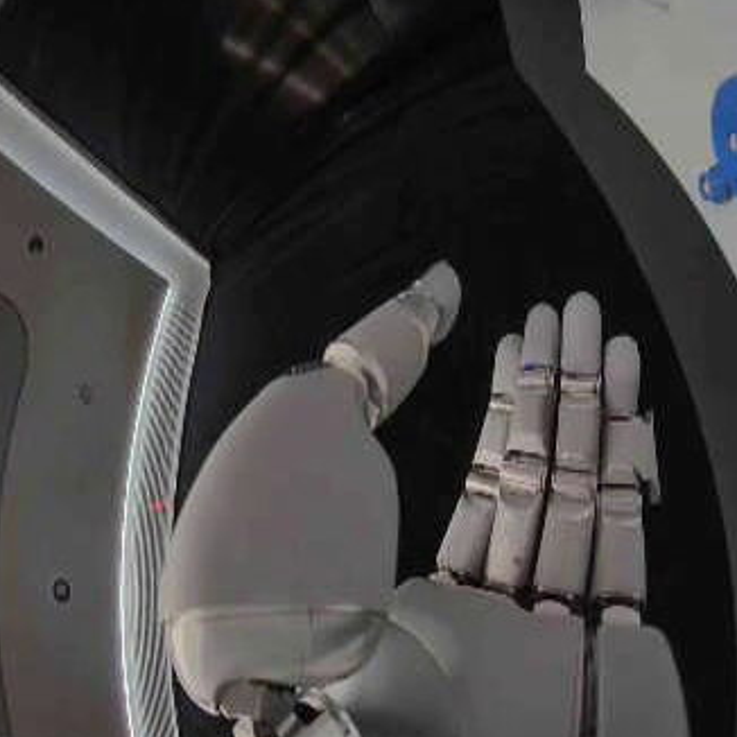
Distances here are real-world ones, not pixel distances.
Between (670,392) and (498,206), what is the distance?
0.528 meters

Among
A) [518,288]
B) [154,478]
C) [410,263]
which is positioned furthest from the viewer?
[154,478]

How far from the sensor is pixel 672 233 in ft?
0.513

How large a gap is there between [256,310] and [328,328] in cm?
42.0

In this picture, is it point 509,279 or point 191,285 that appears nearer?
point 509,279

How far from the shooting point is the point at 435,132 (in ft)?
2.913

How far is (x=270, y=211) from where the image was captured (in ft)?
4.370

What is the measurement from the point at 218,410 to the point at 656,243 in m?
1.315

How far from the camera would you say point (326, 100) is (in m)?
1.004

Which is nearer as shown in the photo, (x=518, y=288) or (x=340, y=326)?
(x=518, y=288)

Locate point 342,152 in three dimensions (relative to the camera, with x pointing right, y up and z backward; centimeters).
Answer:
(-12.3, 69.0, -113.5)

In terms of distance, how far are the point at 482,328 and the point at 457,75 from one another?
2.618 ft

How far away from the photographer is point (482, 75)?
85.4 centimetres

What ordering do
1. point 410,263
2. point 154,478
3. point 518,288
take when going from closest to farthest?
point 518,288
point 410,263
point 154,478

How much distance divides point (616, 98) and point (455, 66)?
95.0 cm

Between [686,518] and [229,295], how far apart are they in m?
1.620

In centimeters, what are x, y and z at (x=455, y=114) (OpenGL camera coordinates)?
(25.8, 68.0, -86.5)

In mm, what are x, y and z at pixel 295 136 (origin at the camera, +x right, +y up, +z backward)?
(-311, 735, -1101)

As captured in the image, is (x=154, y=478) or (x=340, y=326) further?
(x=154, y=478)

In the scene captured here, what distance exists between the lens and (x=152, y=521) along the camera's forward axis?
111.1 centimetres

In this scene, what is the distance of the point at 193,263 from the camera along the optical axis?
1443 millimetres

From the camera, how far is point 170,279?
134.1cm

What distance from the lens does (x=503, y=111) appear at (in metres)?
0.765
